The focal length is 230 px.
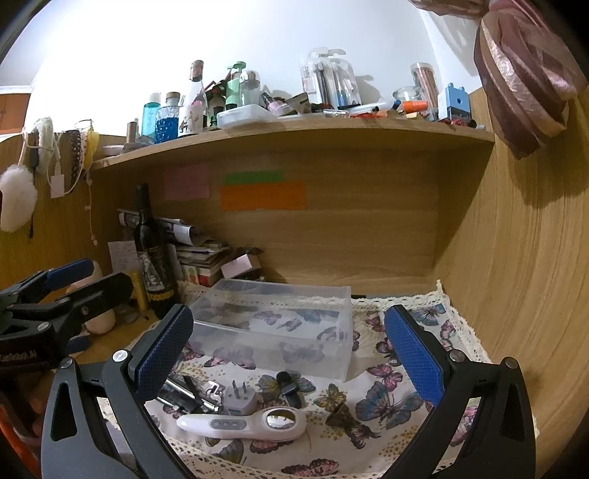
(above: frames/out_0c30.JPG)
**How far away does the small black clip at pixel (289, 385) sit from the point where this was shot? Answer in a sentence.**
The small black clip at pixel (289, 385) sits about 24.4 centimetres away.

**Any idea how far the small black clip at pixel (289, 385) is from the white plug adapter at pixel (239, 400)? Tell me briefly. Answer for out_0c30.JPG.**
Just about 6.5 centimetres.

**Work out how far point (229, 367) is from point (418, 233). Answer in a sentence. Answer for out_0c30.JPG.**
It's about 47.3 centimetres.

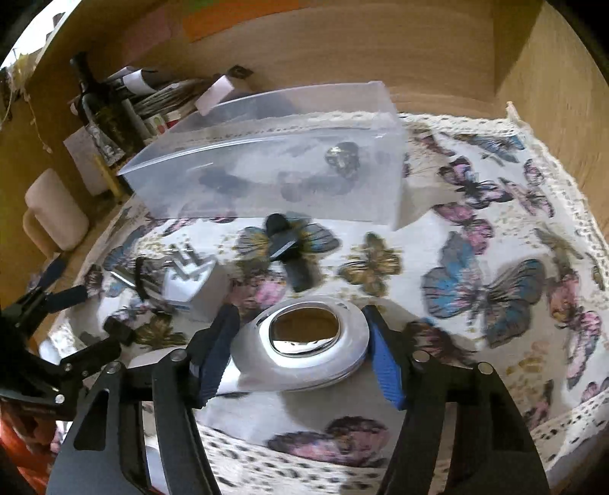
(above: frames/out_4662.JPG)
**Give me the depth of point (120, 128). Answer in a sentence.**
The depth is 24.3 centimetres.

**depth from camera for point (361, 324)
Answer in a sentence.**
It's 10.2 centimetres away.

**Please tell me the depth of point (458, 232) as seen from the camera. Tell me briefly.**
Depth: 14.5 centimetres.

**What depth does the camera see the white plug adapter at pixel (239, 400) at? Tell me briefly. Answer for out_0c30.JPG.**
Estimated at 21.7 centimetres.

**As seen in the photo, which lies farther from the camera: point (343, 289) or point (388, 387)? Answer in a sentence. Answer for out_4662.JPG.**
My answer is point (343, 289).

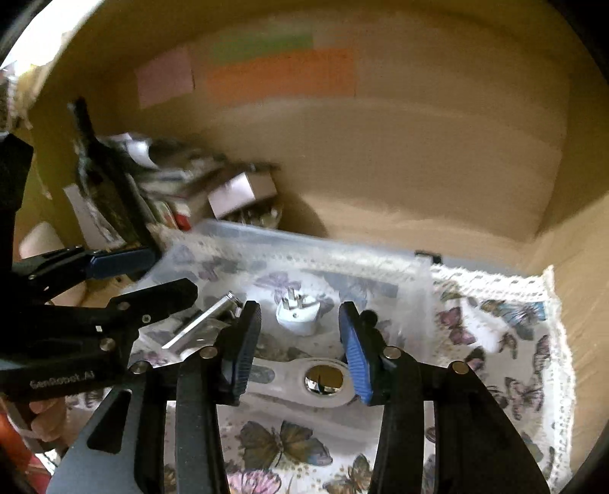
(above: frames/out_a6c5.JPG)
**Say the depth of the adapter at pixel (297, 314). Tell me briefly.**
About 21.2 centimetres.

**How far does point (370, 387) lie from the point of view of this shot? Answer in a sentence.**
Its depth is about 6.4 centimetres.

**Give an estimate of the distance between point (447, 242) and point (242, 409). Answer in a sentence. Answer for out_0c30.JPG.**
The distance is about 47.6 centimetres.

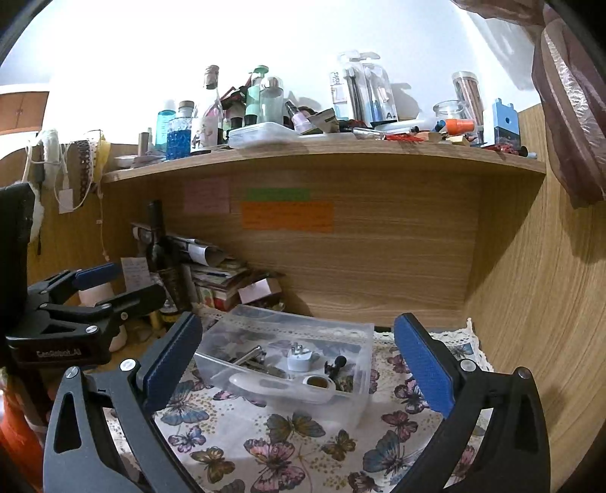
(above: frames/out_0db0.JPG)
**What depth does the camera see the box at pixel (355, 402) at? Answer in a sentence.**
The box at pixel (355, 402) sits about 22.6 centimetres away.

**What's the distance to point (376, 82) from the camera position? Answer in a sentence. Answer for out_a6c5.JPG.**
That's 20.8 centimetres.

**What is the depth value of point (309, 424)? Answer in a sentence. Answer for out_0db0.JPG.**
It's about 25.0 centimetres away.

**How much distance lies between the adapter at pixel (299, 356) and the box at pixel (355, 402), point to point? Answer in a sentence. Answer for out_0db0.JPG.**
The distance is about 14.6 centimetres.

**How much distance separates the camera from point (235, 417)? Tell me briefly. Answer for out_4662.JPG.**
9.8 centimetres.

